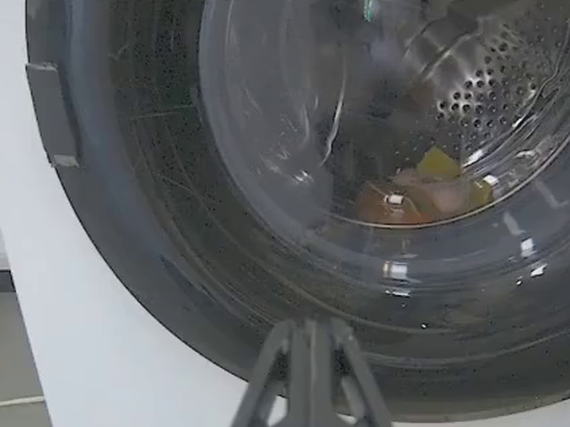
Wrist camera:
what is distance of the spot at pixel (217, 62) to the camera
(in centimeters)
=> 45.3 cm.
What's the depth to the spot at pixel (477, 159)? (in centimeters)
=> 48.9 cm.
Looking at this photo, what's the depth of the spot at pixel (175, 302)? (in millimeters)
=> 467 mm.
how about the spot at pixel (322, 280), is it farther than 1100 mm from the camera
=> No.
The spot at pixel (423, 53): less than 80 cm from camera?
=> Yes.
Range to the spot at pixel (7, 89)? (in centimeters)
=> 44.5 cm.
